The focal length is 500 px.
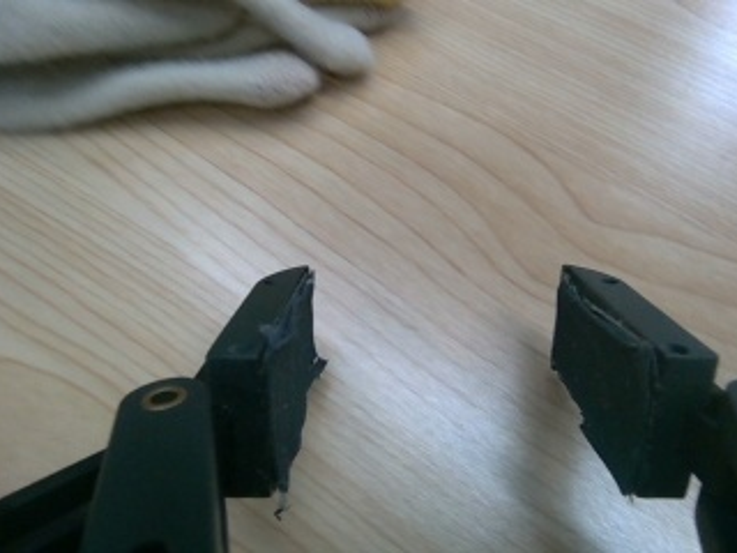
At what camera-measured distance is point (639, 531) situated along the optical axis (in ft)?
0.321

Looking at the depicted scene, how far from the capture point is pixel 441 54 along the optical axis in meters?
0.164

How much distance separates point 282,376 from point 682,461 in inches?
2.30

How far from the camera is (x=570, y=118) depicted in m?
0.149

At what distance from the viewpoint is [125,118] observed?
0.500 ft

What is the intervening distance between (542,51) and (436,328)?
10.6 centimetres

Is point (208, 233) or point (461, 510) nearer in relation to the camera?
point (461, 510)

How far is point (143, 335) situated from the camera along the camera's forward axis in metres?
0.119

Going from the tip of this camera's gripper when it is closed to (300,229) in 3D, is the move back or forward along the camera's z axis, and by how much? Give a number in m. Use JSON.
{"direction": "forward", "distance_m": 0.021}

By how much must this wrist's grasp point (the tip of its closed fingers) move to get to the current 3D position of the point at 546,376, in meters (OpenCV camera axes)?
(0.027, 0.017, 0.001)

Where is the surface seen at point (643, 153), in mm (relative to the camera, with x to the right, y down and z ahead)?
(81, -36, 142)

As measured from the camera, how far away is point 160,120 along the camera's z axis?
15.1 centimetres

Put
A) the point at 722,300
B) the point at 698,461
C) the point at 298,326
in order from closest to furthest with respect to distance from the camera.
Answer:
the point at 698,461 < the point at 298,326 < the point at 722,300

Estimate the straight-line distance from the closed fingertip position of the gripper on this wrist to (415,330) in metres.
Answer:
0.010

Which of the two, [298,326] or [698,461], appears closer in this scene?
[698,461]

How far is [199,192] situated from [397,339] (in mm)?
68

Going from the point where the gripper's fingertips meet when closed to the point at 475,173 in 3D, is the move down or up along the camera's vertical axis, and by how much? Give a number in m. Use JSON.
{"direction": "up", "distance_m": 0.035}

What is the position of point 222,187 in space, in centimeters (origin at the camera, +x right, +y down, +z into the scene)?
(-4.0, -2.4, 13.9)

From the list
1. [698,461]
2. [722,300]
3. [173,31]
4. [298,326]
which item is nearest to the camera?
[698,461]

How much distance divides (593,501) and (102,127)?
0.162m

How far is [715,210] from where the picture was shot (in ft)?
0.435

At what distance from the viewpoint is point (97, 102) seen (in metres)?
0.149

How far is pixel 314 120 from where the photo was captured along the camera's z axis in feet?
0.494

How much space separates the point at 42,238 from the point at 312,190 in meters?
0.070

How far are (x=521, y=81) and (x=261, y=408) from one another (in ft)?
0.443

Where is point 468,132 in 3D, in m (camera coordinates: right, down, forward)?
(0.030, -0.043, 0.147)

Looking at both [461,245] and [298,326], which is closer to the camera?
[298,326]
